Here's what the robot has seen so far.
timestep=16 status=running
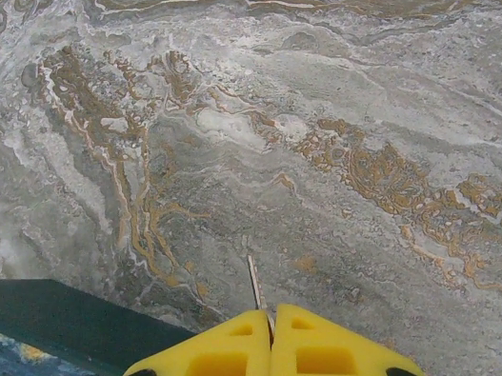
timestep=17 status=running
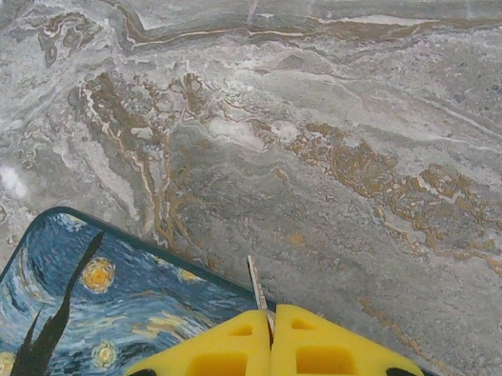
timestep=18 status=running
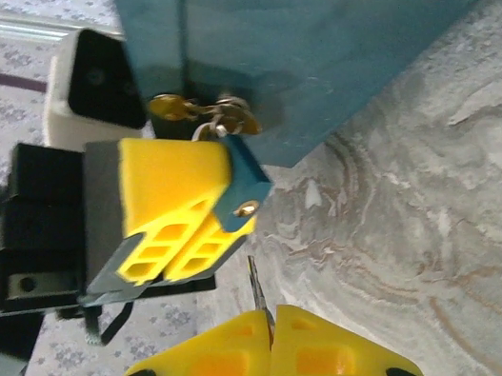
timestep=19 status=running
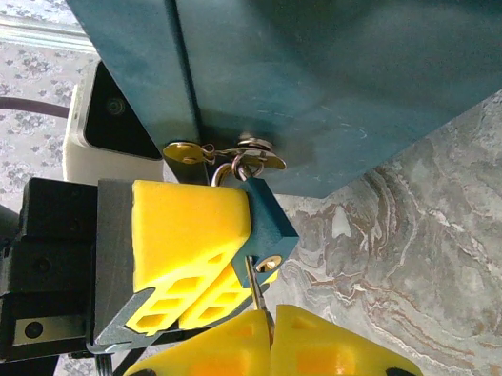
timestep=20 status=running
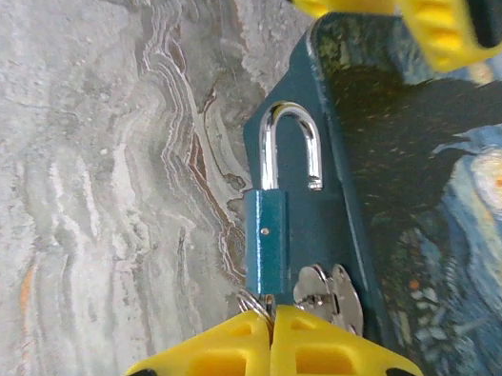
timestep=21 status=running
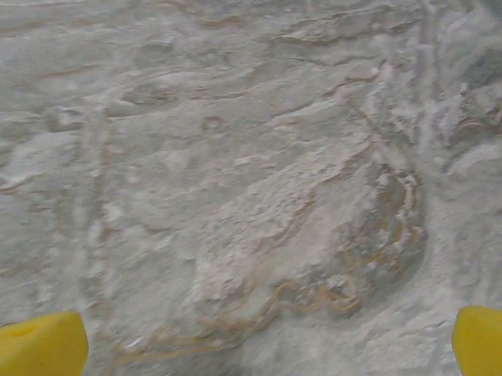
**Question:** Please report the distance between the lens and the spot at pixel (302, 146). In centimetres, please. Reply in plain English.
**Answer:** About 24.5 cm.

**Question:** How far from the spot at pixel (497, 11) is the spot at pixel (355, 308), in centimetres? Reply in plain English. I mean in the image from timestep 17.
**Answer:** About 19.1 cm, straight-line.

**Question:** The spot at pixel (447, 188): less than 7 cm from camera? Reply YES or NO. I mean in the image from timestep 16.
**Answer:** NO

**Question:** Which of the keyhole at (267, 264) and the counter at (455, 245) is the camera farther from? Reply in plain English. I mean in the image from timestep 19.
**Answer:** The counter.

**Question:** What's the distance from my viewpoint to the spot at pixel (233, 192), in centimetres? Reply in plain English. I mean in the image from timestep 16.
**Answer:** 17.7 cm from the camera.

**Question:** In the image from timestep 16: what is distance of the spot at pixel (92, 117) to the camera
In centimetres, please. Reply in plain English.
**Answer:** About 20.3 cm from the camera.

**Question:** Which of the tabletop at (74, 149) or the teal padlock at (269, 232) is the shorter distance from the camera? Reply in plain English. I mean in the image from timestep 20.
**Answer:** The teal padlock is closest.

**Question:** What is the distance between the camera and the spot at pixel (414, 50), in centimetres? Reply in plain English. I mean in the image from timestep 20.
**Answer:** Approximately 12.0 cm.

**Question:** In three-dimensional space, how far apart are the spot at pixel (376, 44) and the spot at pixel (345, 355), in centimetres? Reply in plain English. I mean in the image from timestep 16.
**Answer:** About 15.8 cm.

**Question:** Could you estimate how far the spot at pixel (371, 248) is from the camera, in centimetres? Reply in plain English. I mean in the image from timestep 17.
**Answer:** Looks like 18.8 cm.

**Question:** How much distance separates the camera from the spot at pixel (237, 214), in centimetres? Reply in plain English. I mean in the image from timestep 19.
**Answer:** Roughly 9.9 cm from the viewpoint.

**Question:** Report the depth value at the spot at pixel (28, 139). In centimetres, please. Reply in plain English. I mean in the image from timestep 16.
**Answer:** That's 20.7 cm.

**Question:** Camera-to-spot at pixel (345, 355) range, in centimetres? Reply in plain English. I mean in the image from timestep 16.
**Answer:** 6.9 cm or so.

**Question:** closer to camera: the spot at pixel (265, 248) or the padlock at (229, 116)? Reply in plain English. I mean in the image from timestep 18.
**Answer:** The padlock at (229, 116) is closer to the camera.

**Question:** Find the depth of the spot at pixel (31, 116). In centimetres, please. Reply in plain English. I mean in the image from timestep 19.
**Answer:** Depth: 72.6 cm.

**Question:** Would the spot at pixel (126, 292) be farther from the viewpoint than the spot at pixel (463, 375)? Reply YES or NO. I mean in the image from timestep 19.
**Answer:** NO

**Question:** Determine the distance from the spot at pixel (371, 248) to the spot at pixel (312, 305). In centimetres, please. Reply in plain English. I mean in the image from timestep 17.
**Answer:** roughly 4.2 cm

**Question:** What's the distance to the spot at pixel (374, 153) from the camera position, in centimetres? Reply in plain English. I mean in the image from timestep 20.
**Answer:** Looks like 10.6 cm.

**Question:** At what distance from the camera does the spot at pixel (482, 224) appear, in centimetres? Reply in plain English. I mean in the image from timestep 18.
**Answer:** That's 10.6 cm.

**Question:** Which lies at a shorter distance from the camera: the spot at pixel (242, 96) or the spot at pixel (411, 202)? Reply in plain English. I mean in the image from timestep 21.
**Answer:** the spot at pixel (411, 202)

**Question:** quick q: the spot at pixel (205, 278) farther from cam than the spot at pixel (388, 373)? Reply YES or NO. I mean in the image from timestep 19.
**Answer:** YES

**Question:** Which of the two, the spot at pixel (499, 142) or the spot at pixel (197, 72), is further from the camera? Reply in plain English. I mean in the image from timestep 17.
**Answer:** That's the spot at pixel (197, 72).

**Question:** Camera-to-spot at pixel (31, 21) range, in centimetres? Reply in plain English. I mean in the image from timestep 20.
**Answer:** I'd say 15.7 cm.

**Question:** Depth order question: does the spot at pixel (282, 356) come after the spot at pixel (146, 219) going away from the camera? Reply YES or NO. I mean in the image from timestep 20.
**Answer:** NO

